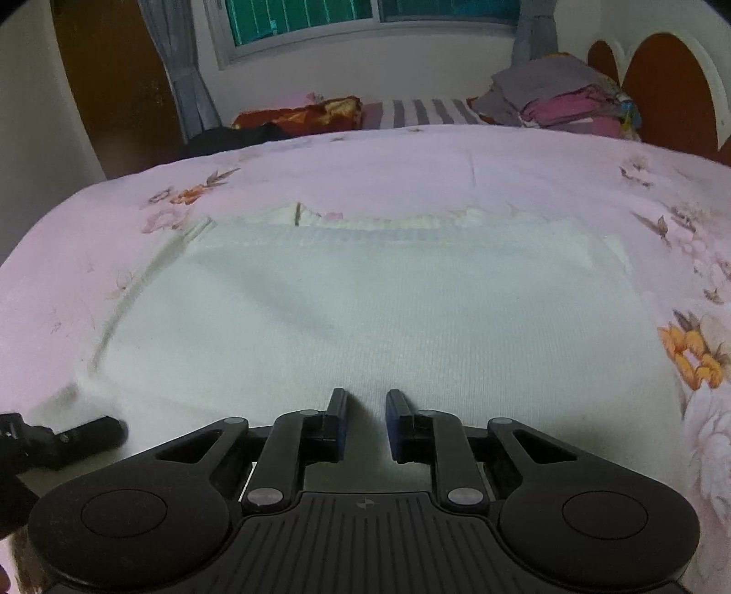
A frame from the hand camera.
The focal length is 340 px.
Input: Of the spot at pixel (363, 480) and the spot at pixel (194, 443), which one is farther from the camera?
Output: spot at pixel (363, 480)
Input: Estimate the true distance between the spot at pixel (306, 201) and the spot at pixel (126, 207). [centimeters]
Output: 29.7
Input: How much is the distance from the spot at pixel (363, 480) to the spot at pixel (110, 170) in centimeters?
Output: 270.1
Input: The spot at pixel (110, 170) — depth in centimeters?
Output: 177.9
